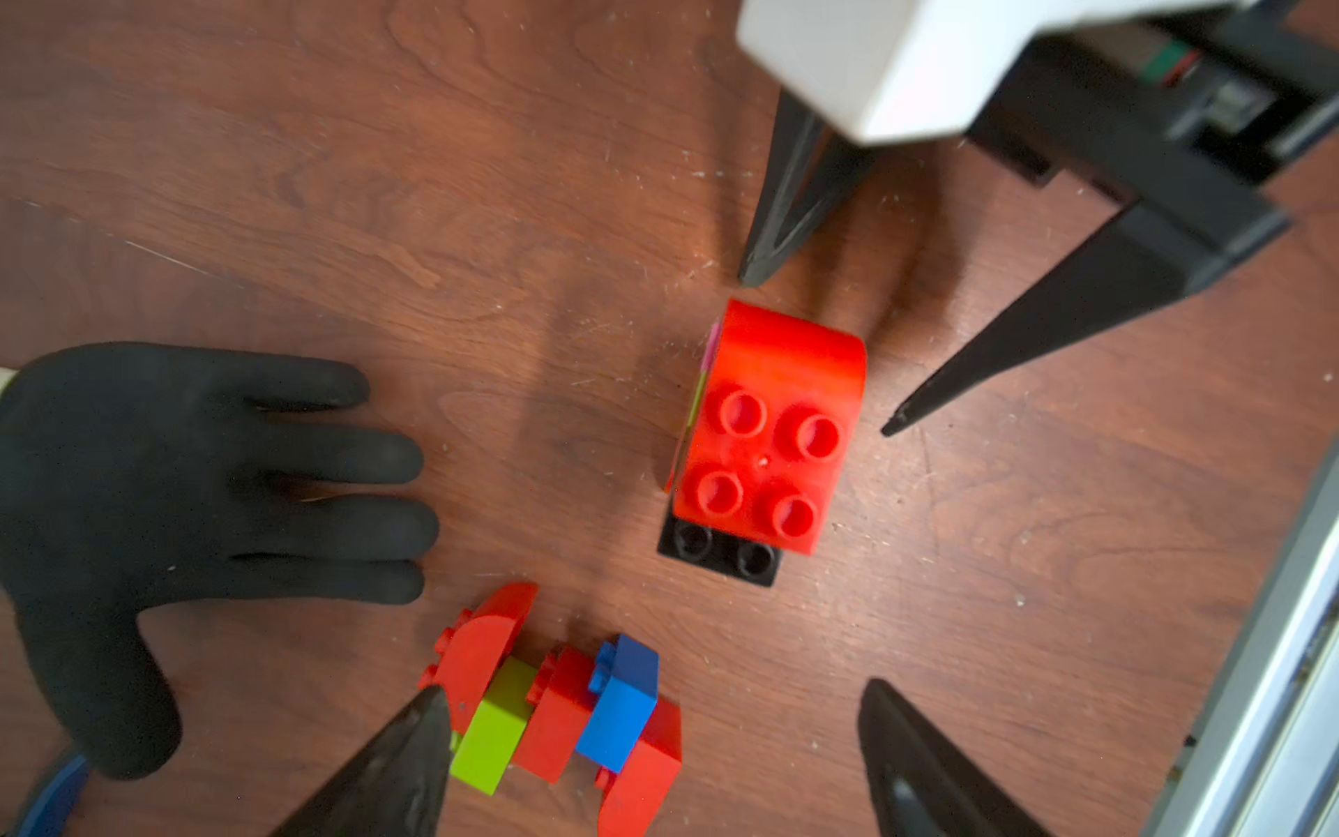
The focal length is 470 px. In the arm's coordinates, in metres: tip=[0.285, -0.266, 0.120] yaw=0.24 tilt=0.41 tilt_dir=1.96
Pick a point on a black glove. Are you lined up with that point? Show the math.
Black glove: pixel (180, 494)
Spot straight below the gripper: (677, 536)
Gap right in the image ~ -0.188 m
Gap up in the image ~ 0.023 m
Image right, in the arm's axes = (cos(yaw), sin(yaw)) = (cos(0.24), sin(0.24)) = (0.971, 0.238)
Image up, in the arm's axes = (-sin(yaw), cos(yaw)) = (-0.238, 0.971)
Move = gap right * image right + gap up * image up = -0.188 * (0.971, 0.238) + 0.023 * (-0.238, 0.971) = (-0.188, -0.022) m
Goal = tip + move = (0.285, -0.266) + (-0.188, -0.022) = (0.097, -0.288) m
Length of the move = sqrt((-0.188)**2 + (-0.022)**2) = 0.189 m
Lined up (within 0.02 m)? 0.189 >= 0.02, so no
